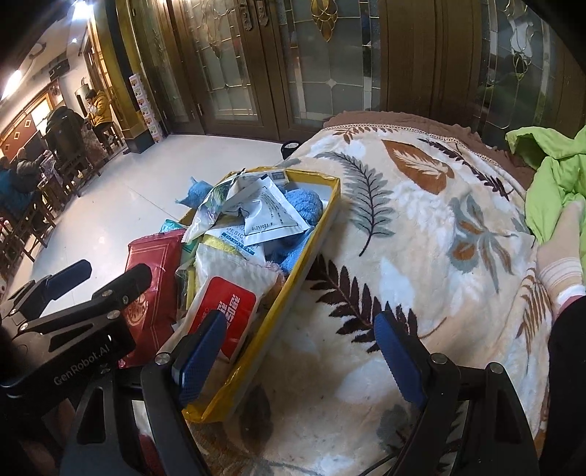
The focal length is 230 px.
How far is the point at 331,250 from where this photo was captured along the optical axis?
258mm

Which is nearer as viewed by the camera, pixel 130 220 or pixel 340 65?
pixel 340 65

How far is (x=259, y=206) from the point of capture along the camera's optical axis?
20.5 centimetres

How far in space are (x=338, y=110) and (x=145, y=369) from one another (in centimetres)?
121.7

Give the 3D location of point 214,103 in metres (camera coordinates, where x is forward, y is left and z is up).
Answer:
(1.358, 0.646, 1.127)

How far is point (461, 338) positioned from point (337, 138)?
0.406m

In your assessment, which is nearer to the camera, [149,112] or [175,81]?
[175,81]

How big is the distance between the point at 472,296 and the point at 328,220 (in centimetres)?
19.5

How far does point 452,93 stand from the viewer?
570 mm

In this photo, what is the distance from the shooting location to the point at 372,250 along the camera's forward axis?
252 mm

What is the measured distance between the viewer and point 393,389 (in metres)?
0.148

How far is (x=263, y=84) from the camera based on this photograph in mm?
1044

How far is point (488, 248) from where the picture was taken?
231 mm

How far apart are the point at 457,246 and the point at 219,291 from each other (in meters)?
0.275

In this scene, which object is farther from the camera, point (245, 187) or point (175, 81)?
point (175, 81)

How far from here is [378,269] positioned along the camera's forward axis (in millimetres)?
238

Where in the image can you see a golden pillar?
(118,74)

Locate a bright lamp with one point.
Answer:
(78, 7)

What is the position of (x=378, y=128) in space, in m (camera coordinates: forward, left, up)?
(0.421, -0.176, 0.271)
